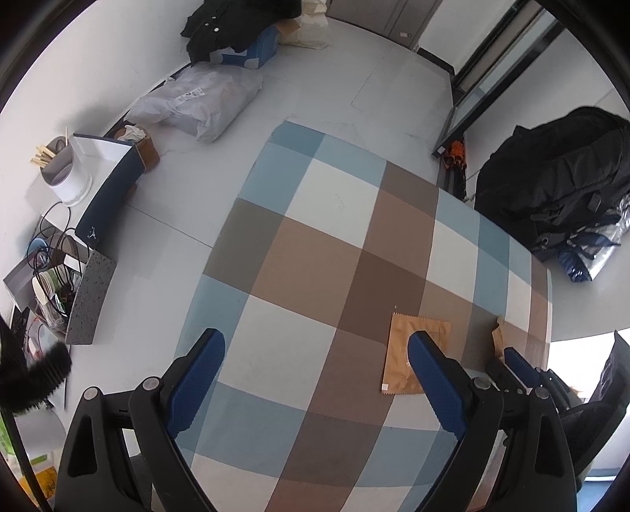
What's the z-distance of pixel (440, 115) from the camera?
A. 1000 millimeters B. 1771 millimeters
A

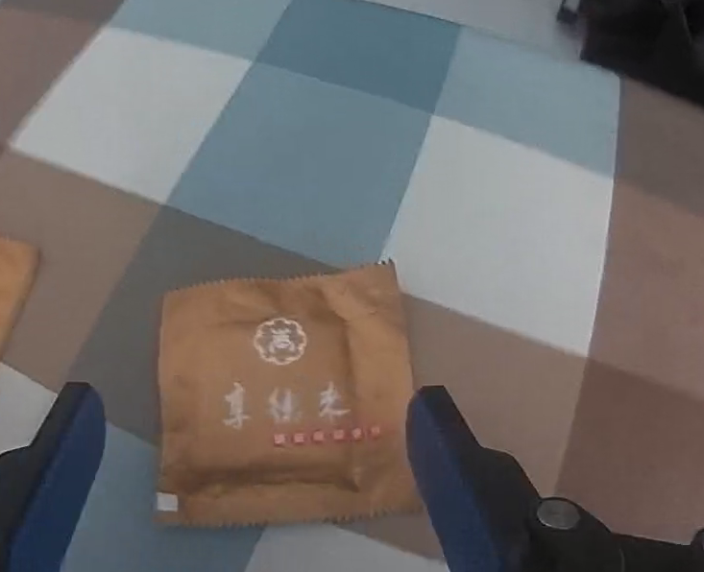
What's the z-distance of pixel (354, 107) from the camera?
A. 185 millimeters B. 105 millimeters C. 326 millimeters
A

